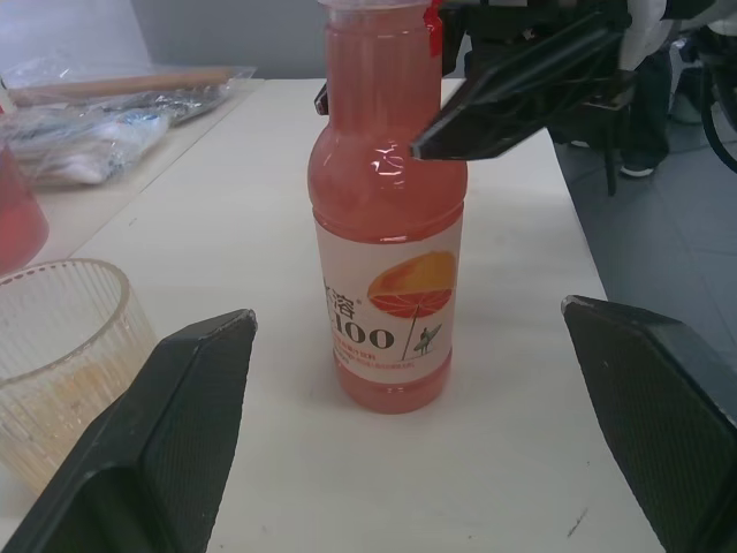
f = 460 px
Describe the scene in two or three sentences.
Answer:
A bottle of pinkish-red drink with a fruit label stands on a pale table, between two dark gripper fingers in the foreground. Another black gripper reaches in near the bottle from the upper right. On the left are a ribbed clear cup, part of another container of red liquid and some items in clear plastic wrapping.
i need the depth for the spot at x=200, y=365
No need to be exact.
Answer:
0.07 m
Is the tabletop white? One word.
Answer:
Yes
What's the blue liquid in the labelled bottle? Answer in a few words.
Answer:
The liquid is pinkish-red, not blue.
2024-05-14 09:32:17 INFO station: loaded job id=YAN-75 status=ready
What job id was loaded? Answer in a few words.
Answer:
YAN-75
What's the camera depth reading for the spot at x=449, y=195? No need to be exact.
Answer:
0.16 m
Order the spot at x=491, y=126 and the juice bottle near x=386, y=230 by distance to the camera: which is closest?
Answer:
The spot at x=491, y=126
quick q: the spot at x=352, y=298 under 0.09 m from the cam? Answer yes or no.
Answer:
No
